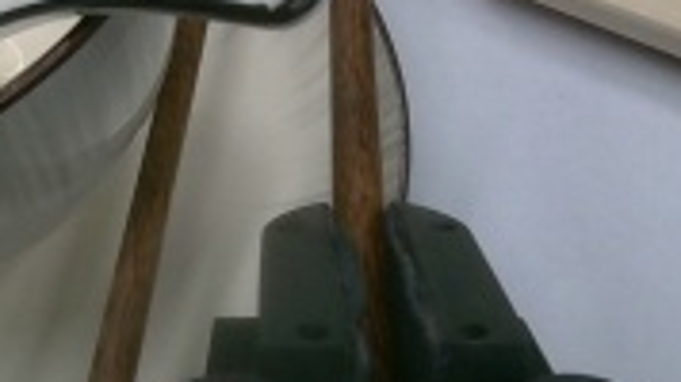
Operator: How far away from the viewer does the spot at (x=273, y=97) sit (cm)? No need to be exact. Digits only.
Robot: 18
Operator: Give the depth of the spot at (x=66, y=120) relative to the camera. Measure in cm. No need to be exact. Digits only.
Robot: 11
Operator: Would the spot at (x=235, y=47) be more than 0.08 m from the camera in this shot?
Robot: yes
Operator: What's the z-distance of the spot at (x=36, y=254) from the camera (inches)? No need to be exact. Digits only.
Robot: 6
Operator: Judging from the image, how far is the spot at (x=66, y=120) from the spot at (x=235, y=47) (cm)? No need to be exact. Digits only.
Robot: 8
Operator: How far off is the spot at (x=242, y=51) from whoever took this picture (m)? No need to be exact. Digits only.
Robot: 0.18
